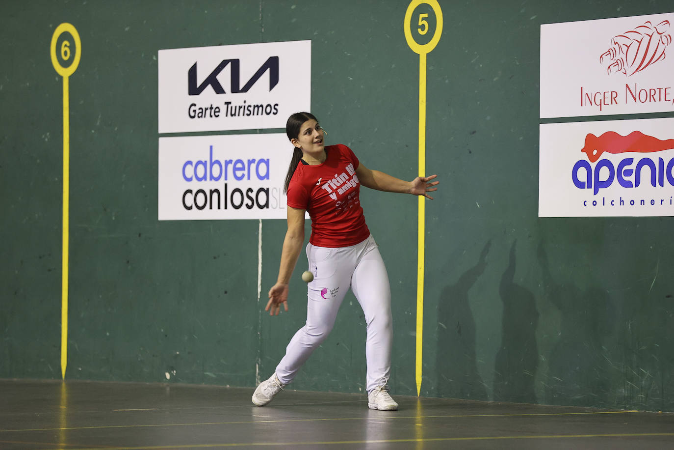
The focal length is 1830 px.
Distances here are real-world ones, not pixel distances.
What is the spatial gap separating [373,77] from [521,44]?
4.11 feet

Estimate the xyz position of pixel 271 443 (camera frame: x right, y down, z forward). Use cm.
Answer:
(-29, 96, 806)

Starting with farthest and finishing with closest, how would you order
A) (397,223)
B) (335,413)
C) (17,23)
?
(17,23), (397,223), (335,413)

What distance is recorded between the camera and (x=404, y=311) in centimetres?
1207

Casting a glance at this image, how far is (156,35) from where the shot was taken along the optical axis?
1348cm

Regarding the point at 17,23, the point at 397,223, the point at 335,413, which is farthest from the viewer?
the point at 17,23

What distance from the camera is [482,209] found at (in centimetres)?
1165

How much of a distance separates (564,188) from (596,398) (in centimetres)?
129

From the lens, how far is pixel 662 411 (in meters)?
10.7

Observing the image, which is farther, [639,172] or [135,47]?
[135,47]

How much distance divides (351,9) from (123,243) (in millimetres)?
2638

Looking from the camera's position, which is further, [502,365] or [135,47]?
[135,47]

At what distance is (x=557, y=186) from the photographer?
443 inches

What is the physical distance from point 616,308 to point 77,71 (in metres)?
5.07

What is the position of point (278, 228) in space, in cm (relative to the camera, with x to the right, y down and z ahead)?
(-41, 3, 1277)

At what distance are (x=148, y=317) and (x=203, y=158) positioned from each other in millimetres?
1261

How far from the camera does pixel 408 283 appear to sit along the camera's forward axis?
12047mm

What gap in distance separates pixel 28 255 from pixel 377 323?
16.0ft

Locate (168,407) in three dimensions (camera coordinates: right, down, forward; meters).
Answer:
(-0.99, 1.07, 10.73)

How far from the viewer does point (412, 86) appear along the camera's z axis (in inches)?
476

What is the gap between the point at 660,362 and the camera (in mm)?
10695

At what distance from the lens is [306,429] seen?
8930mm
